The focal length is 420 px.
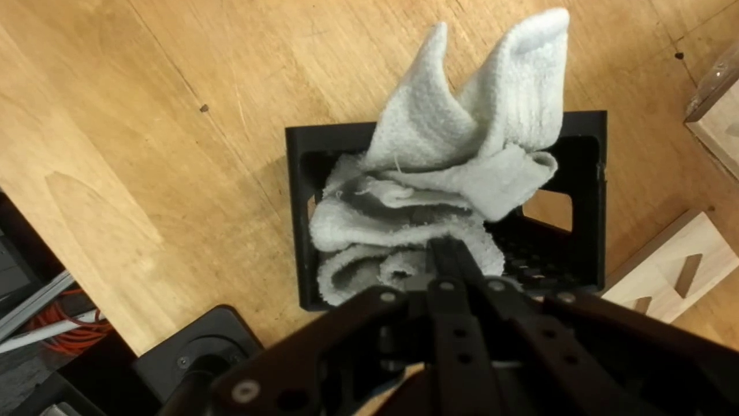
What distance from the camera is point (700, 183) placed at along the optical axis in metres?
0.319

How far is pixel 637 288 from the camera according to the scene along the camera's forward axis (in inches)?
12.38

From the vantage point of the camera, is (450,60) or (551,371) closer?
(551,371)

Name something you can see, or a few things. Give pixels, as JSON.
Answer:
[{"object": "cloth towel", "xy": [427, 151]}]

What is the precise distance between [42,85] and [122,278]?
142 millimetres

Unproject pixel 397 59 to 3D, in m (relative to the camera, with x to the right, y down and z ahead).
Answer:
(0.018, -0.106, 0.297)

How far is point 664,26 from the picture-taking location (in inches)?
11.94

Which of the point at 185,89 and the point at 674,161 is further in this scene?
the point at 674,161

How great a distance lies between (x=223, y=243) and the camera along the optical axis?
30.8 centimetres

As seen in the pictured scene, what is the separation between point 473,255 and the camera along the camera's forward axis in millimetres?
166

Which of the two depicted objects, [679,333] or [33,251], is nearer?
[679,333]

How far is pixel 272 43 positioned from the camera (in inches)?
11.51

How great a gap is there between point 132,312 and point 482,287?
11.12 inches

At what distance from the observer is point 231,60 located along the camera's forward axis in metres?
0.293

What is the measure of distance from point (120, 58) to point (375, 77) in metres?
0.175

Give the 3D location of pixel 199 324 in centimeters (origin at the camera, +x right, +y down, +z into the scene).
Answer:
(-12.5, 8.3, 30.9)

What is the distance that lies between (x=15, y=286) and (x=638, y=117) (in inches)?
47.38

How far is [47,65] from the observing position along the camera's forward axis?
0.943 ft
